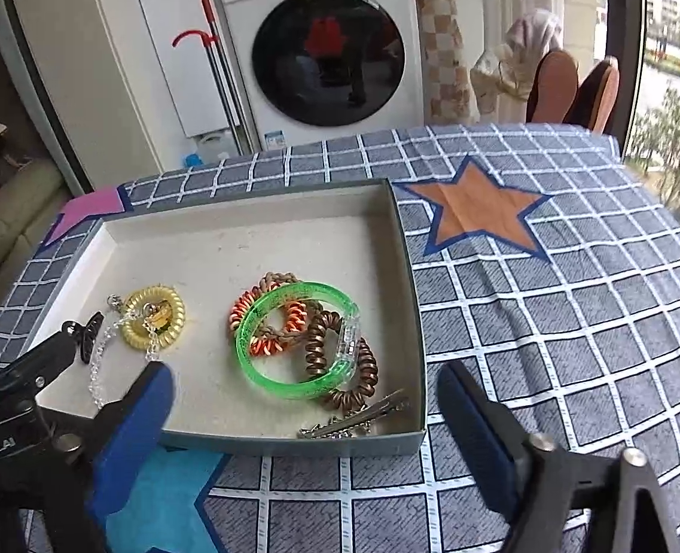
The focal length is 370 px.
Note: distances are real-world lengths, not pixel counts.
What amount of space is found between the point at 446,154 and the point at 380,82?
0.889m

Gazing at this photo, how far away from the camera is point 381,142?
0.412 m

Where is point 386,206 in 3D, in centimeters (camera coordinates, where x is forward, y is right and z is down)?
(30.0, 3.9, -5.8)

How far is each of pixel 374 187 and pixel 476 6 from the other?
1273 mm

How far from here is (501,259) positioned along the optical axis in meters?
0.265

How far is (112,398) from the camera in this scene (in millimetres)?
211

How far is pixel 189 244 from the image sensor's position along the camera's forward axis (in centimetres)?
31.9

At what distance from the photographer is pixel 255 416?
0.200 meters

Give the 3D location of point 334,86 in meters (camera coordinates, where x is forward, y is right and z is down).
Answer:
(1.100, -0.007, -0.624)

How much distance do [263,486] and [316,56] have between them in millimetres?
1173

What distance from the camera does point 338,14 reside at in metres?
0.928

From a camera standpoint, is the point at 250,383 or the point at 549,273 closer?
the point at 250,383

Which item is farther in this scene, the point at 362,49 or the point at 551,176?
the point at 362,49

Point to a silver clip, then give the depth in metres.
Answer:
[354, 422], 0.189 metres

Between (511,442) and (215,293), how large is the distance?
0.799 ft

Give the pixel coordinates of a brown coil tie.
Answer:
(368,370)

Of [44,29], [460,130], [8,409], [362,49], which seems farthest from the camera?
[362,49]

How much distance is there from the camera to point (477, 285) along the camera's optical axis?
25.1 centimetres

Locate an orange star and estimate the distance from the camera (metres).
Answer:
[481,212], 0.307 metres

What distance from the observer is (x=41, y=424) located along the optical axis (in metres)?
0.104
